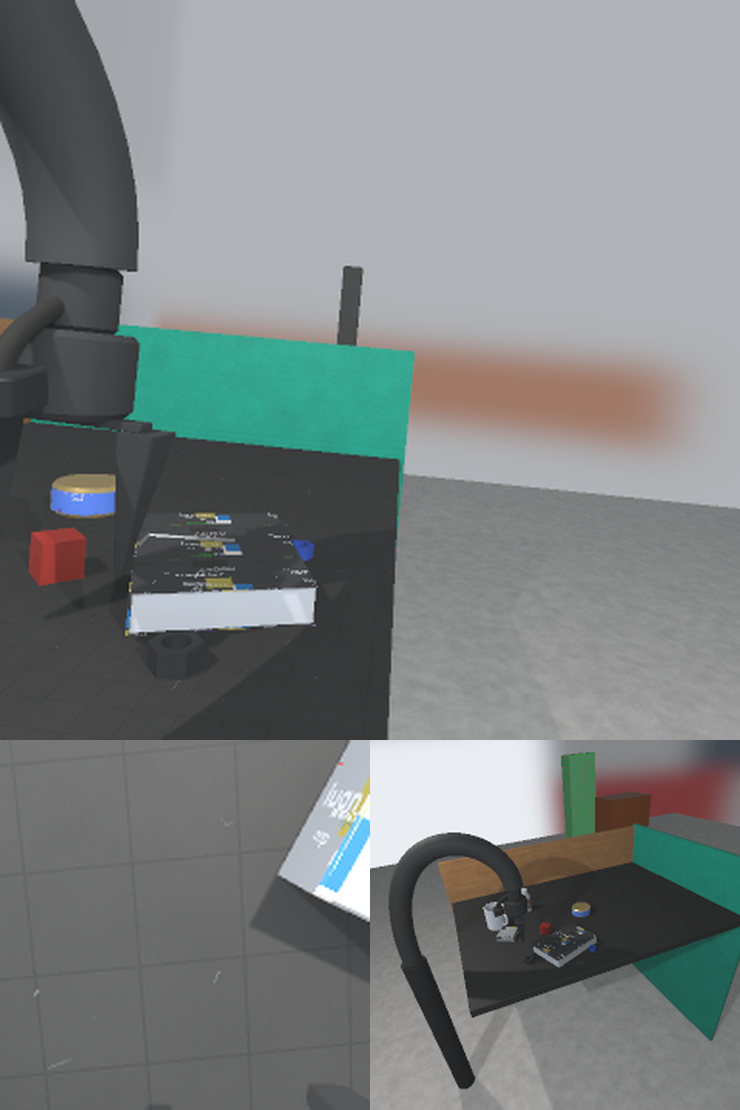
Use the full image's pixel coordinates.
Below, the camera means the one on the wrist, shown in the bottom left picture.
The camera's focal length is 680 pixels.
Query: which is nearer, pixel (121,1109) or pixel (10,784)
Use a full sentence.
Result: Of pixel (121,1109) and pixel (10,784), the one in front from the camera's view is pixel (10,784).
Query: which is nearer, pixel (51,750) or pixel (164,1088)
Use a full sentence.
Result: Of pixel (51,750) and pixel (164,1088), the one in front from the camera's view is pixel (51,750).
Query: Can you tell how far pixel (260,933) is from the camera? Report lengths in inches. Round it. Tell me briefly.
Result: The depth at pixel (260,933) is 7 inches.
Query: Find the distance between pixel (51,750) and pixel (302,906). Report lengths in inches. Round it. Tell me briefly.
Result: The Euclidean distance from pixel (51,750) to pixel (302,906) measures 3 inches.
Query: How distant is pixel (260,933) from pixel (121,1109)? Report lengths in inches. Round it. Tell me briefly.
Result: The distance from pixel (121,1109) to pixel (260,933) is 2 inches.
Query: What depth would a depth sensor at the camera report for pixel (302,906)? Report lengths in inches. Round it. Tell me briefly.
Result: Pixel (302,906) appears at a camera distance of 7 inches.
